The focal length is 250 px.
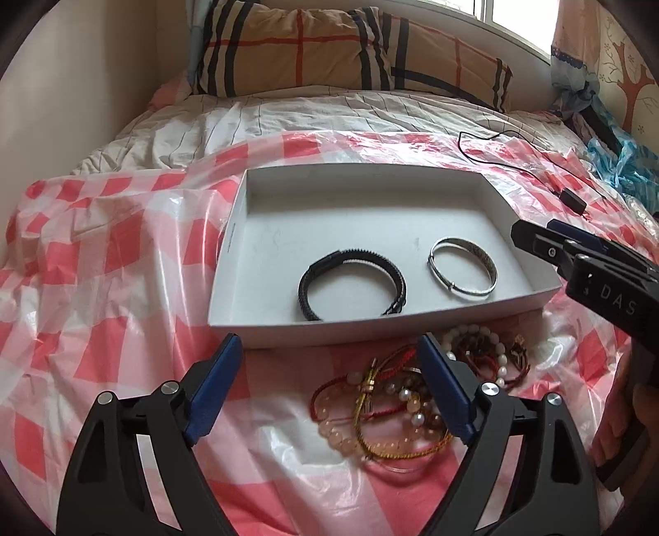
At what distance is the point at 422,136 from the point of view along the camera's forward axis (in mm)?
421

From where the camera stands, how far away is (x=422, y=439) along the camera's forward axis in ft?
0.388

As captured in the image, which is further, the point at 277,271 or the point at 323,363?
the point at 277,271

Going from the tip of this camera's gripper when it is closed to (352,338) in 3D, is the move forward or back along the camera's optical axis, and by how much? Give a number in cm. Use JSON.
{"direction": "forward", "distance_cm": 2.8}

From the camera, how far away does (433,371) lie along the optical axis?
9.2 centimetres

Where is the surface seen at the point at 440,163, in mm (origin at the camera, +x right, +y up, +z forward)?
(186, 174, 363)

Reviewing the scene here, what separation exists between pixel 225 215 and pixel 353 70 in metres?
0.691

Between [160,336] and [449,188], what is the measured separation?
335 mm

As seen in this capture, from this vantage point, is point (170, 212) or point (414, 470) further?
point (170, 212)

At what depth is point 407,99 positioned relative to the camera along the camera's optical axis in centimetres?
59.5

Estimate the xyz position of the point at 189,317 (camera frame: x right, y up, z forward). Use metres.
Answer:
(-0.099, -0.035, 0.161)

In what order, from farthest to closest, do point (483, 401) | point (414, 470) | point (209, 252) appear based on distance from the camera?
point (209, 252), point (414, 470), point (483, 401)

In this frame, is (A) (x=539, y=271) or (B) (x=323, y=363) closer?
(B) (x=323, y=363)

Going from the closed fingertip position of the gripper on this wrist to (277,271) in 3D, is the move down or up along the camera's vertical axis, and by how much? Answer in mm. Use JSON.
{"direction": "up", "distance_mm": 32}

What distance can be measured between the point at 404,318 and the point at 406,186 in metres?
0.189

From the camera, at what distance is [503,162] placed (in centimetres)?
39.8

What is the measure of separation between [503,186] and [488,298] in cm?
22.5

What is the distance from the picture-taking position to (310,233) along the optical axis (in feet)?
0.768

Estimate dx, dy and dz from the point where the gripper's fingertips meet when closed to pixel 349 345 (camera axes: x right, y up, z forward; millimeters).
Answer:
(15, -17, 35)

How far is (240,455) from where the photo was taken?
10.9 cm

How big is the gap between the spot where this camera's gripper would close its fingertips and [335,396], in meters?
0.045

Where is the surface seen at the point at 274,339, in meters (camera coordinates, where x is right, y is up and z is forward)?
(-0.033, -0.044, 0.150)

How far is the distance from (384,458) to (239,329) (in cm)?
11.1

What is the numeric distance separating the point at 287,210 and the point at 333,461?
8.83 inches

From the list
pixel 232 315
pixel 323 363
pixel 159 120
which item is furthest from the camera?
pixel 159 120

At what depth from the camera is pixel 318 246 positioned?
0.735ft

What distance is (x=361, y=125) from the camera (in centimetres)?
47.9
